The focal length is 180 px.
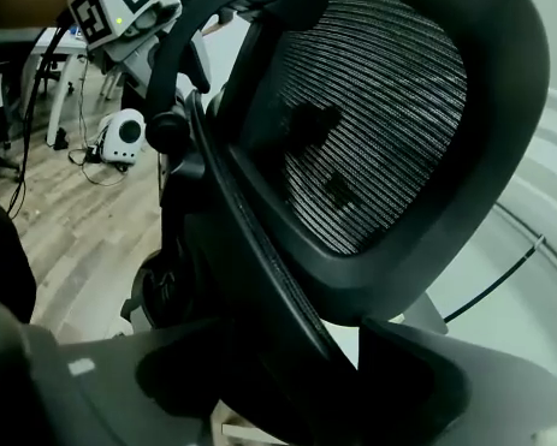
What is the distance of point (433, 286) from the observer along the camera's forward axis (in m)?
0.847

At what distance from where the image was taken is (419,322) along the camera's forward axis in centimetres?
61.9

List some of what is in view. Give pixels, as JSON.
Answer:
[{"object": "backrest", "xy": [372, 112]}]

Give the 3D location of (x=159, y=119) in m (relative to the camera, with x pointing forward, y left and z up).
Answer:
(0.155, 0.120, 0.103)

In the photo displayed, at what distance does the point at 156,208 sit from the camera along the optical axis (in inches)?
47.84

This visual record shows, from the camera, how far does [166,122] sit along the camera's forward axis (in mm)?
159

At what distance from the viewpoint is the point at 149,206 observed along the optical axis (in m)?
1.179

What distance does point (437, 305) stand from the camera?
0.773 meters

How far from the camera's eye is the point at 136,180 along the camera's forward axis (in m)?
1.208

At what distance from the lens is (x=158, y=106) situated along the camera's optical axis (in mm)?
153

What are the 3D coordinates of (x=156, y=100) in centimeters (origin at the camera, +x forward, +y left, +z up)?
(15.0, 12.4, 12.3)
